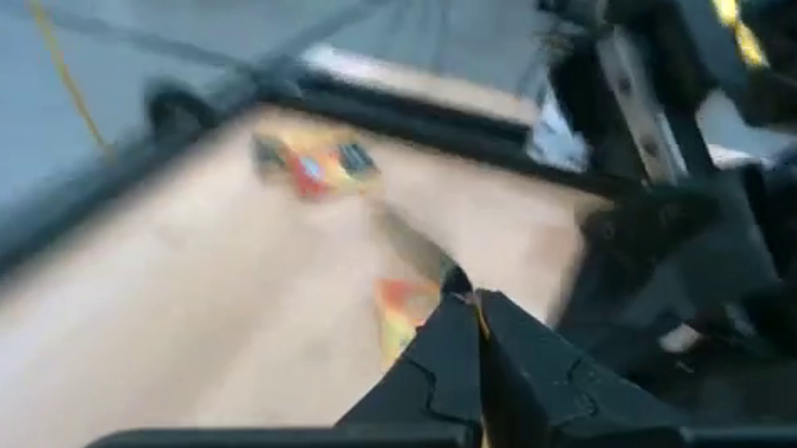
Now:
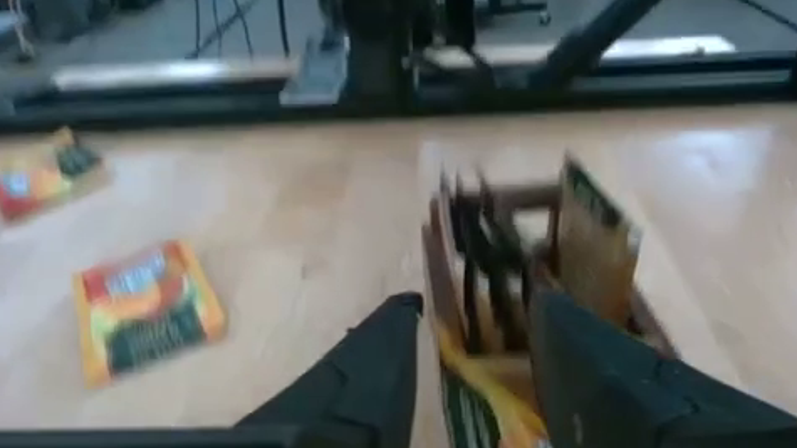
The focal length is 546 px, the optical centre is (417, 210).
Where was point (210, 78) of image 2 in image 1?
[461, 107]
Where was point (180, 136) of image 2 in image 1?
[432, 158]
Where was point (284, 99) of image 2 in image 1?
[534, 155]
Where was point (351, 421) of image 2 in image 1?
on the gripper
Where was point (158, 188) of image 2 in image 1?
[420, 207]
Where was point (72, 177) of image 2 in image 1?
[352, 173]
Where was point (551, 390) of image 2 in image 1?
on the gripper
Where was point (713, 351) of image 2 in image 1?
out of view
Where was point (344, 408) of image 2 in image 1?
on the gripper
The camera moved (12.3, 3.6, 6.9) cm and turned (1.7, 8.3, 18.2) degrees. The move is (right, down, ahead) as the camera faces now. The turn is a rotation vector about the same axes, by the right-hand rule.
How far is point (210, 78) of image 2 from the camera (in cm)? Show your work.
In image 1: (461, 107)
Lens distortion: small
Without the rotation = (461, 107) rotated by (-1.7, -8.3, -18.2) degrees = (351, 127)
Parallax in x = 351 - 210 = 141 px
Pixels from centre = 351 - 417 = -66 px
Depth = (focal length * move right - pixels from centre * move ahead) / parallax = (546 * 12.3 - (-66) * 6.9) / 141 = (6715.8 - (-455.4)) / 141 = 7171.2 / 141 = 50.9 cm
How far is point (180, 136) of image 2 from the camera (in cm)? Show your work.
In image 1: (432, 158)
Lens distortion: small
Without the rotation = (432, 158) rotated by (-1.7, -8.3, -18.2) degrees = (339, 184)
Parallax in x = 339 - 180 = 159 px
Pixels from centre = 339 - 417 = -78 px
Depth = (focal length * move right - pixels from centre * move ahead) / parallax = (546 * 12.3 - (-78) * 6.9) / 159 = (6715.8 - (-538.2)) / 159 = 7254 / 159 = 45.6 cm
